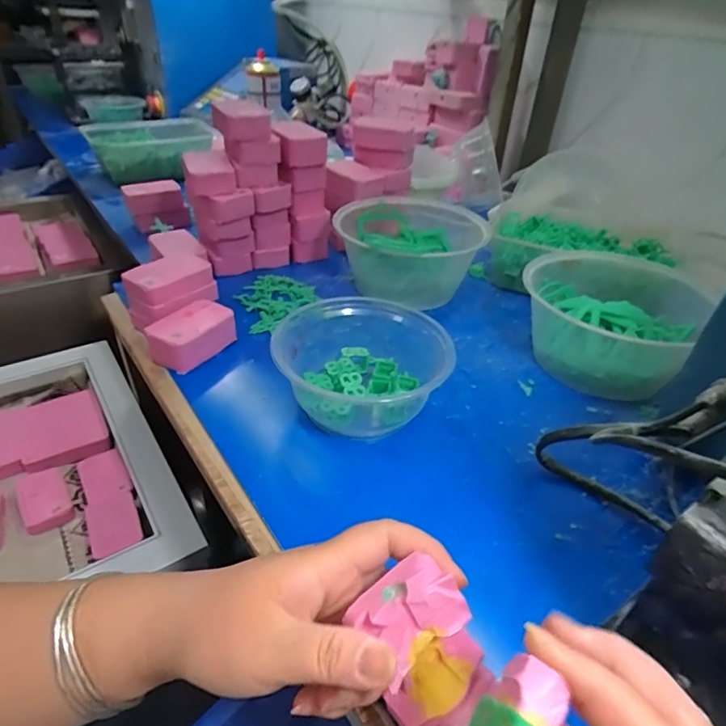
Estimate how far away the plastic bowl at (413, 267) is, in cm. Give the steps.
Edge pixels: (334, 230), (490, 230)
Actual size ~ 18.5 cm
Size in the image = 490 - 334 = 156 px
Focal length ~ 500 px
Distance from the camera = focal length * actual size / size in the image = 500 * 18.5 / 156 = 59.3 cm
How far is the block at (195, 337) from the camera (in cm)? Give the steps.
Edge pixels: (150, 356), (233, 312)
Actual size ~ 8.4 cm
Size in the image = sqrt((233 - 150)**2 + (356 - 312)**2) = 94 px
Distance from the camera = focal length * actual size / size in the image = 500 * 8.4 / 94 = 44.7 cm
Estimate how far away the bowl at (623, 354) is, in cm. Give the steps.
Edge pixels: (531, 308), (715, 308)
Actual size ~ 17.3 cm
Size in the image = 715 - 531 = 184 px
Distance from the camera = focal length * actual size / size in the image = 500 * 17.3 / 184 = 47.0 cm
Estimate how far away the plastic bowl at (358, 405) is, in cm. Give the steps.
Edge pixels: (271, 357), (455, 357)
Actual size ~ 15.1 cm
Size in the image = 455 - 271 = 184 px
Distance from the camera = focal length * actual size / size in the image = 500 * 15.1 / 184 = 41.0 cm
